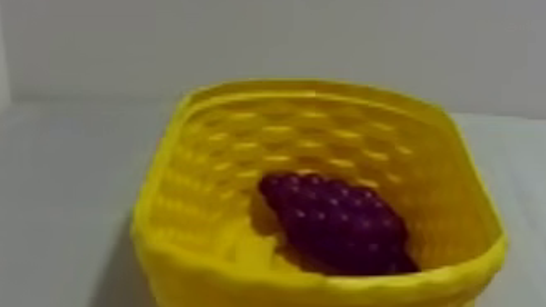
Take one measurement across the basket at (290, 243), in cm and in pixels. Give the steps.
Real size ≈ 17.2 cm
Edges: (134, 212), (487, 283)
Apparent size = √((487 − 134)² + (283 − 212)²) = 360 px
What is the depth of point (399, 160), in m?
0.463
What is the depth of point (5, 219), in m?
0.509
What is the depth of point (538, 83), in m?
0.665
